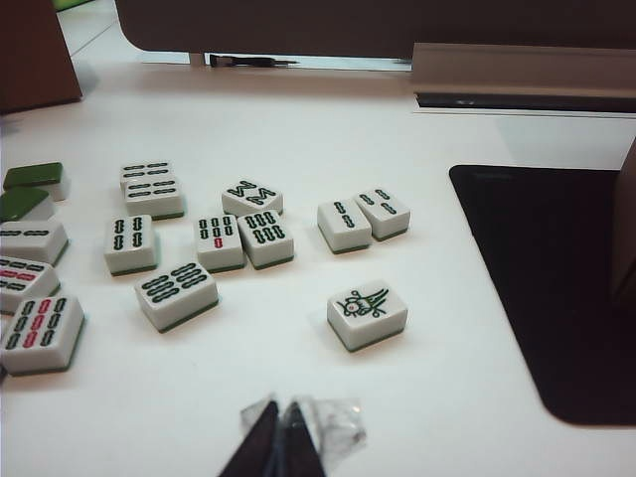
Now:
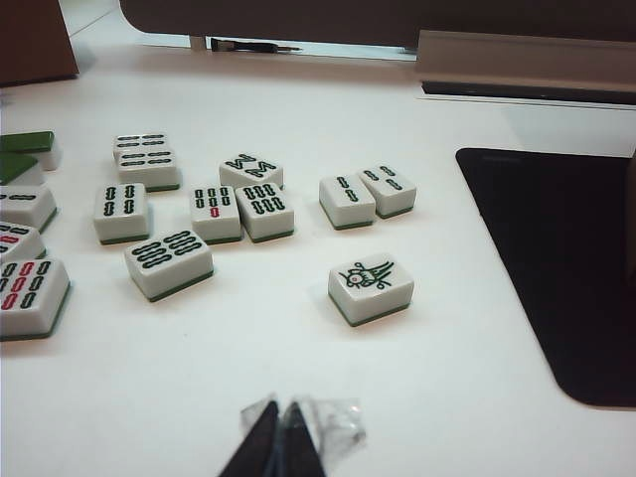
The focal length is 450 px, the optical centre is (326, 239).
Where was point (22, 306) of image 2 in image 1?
[42, 344]
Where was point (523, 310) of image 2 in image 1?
[511, 332]
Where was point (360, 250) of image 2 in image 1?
[357, 276]
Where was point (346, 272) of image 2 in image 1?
[343, 301]
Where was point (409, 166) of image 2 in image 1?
[404, 185]
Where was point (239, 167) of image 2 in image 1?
[241, 195]
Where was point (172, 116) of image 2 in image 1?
[174, 139]
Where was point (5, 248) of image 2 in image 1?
[23, 286]
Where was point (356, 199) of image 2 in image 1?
[352, 224]
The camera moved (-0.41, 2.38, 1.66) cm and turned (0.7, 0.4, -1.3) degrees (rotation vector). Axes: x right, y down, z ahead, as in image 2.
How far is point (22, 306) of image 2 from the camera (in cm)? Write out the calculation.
In image 1: (42, 344)
Lens distortion: small
With the camera's turn undone = (42, 344) rotated by (-0.7, -0.4, 1.3) degrees = (34, 344)
Disparity in y = 344 - 306 = 38 px
Pixels from centre = 344 - 239 = 105 px
Depth = (focal length * move down - pixels from centre * move ahead) / disparity = (450 * 2.38 - 105 * 1.66) / 38 = (1071 - 174.3) / 38 = 896.7 / 38 = 23.6 cm
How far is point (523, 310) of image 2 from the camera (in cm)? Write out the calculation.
In image 1: (511, 332)
Lens distortion: small
With the camera's turn undone = (511, 332) rotated by (-0.7, -0.4, 1.3) degrees = (506, 342)
Disparity in y = 342 - 310 = 32 px
Pixels from centre = 342 - 239 = 103 px
Depth = (focal length * move down - pixels from centre * move ahead) / disparity = (450 * 2.38 - 103 * 1.66) / 32 = (1071 - 170.98) / 32 = 900.02 / 32 = 28.1 cm
